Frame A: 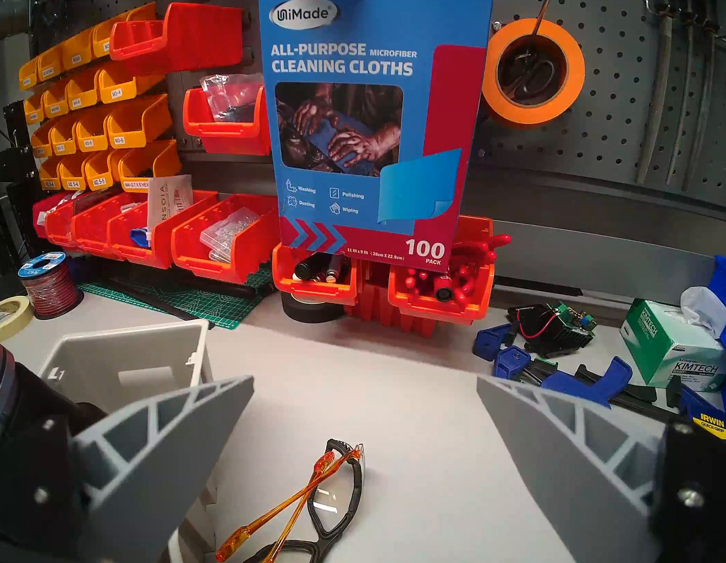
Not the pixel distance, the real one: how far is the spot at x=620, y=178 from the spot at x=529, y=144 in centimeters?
12.6cm
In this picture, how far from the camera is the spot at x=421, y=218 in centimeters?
30.6cm
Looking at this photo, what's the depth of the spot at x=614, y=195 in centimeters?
40.2cm
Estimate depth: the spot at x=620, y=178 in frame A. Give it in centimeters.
38.7cm
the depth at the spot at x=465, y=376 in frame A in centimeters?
41.2cm
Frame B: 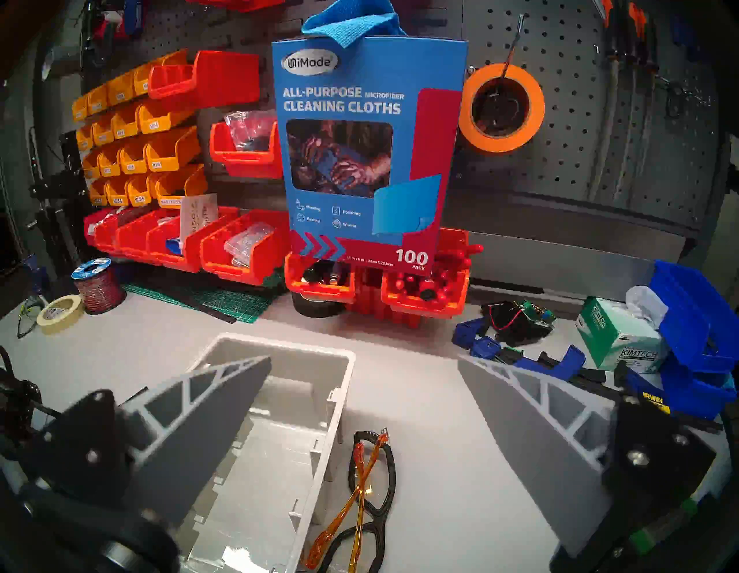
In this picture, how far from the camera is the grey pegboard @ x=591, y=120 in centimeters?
33.2cm
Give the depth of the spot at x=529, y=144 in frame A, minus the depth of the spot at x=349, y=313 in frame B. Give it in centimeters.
-11.2cm
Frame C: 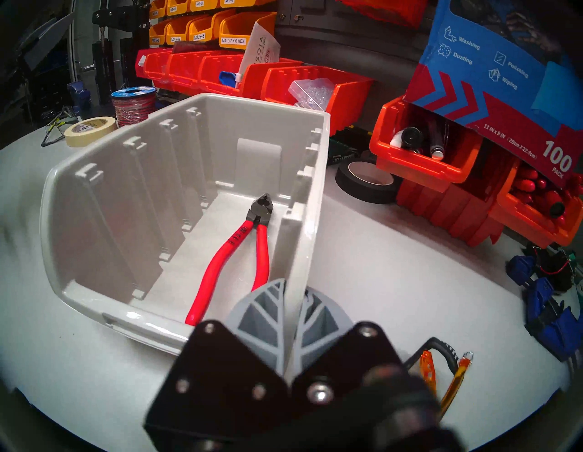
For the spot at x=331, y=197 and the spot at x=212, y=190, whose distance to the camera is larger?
The spot at x=331, y=197
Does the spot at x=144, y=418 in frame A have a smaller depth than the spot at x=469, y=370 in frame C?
Yes
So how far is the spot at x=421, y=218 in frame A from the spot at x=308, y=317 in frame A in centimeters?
26.4cm
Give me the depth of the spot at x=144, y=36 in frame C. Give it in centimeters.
43.7cm
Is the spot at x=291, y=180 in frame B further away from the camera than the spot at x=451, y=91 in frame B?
Yes
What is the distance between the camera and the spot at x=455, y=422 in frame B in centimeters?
33.1cm
